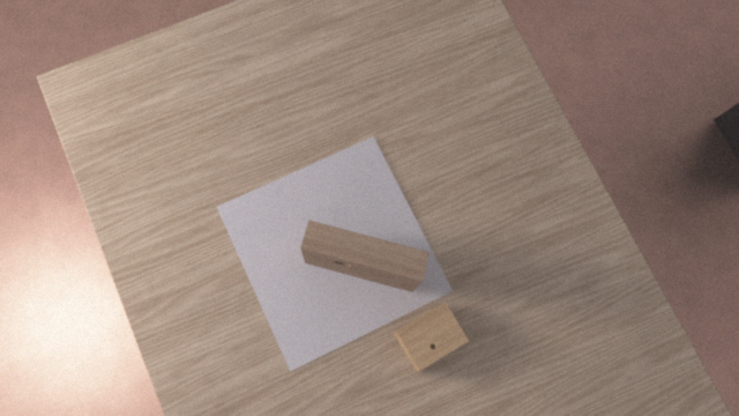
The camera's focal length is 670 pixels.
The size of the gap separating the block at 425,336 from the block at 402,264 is 0.036m.
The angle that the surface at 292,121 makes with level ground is 0 deg.
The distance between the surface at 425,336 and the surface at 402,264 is 0.126m.
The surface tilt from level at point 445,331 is 0 deg.
